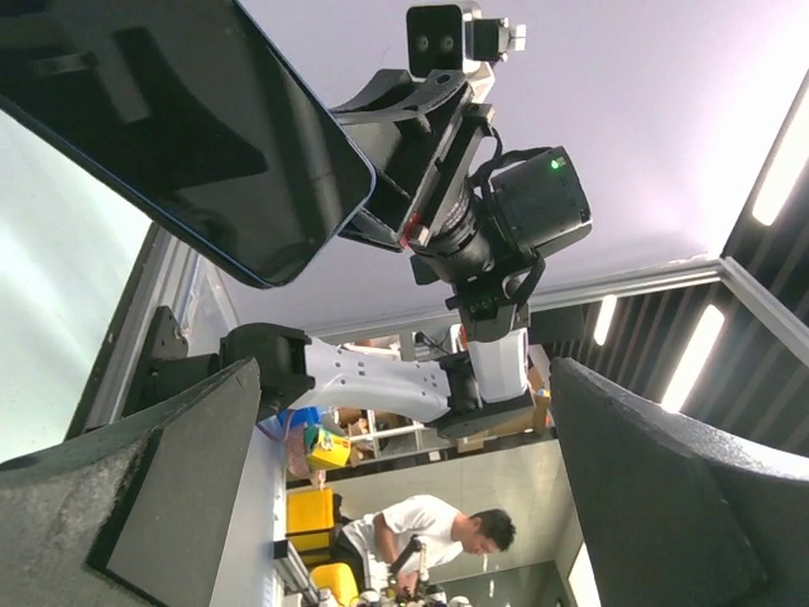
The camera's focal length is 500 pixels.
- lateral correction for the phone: left
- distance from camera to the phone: 15.7 centimeters
